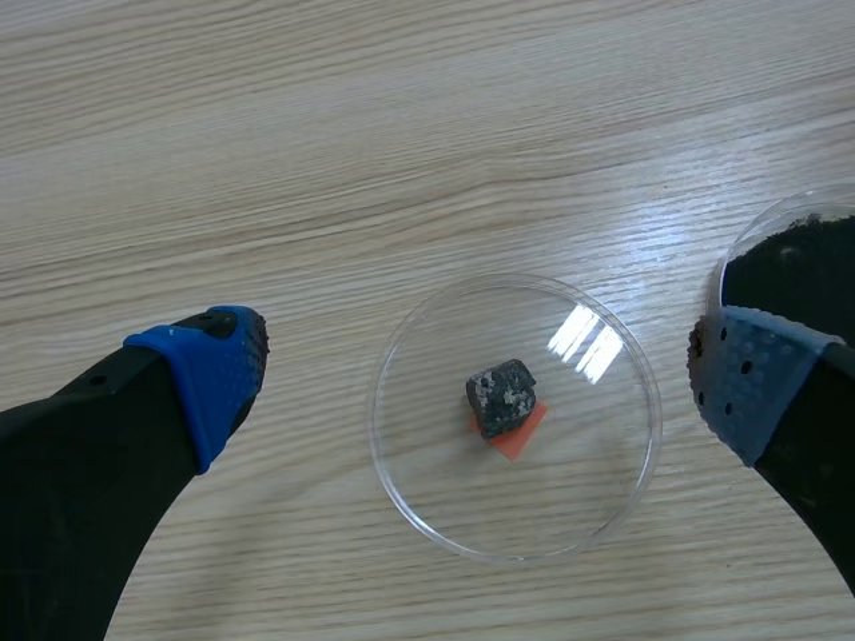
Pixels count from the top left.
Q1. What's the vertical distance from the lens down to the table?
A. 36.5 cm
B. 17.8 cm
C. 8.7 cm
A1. B.

